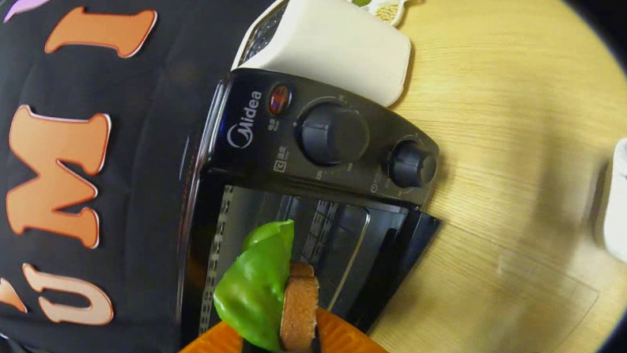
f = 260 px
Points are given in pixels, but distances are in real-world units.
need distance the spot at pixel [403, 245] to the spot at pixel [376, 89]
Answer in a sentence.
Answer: The straight-line distance between the spot at pixel [403, 245] and the spot at pixel [376, 89] is 6.7 inches.
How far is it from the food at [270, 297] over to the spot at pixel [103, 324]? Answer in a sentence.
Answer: The straight-line distance between the food at [270, 297] and the spot at pixel [103, 324] is 34.9 inches.
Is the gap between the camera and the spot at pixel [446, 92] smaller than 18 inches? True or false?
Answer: True.
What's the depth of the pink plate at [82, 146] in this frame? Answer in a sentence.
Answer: No pink plate in view, so I can't say.
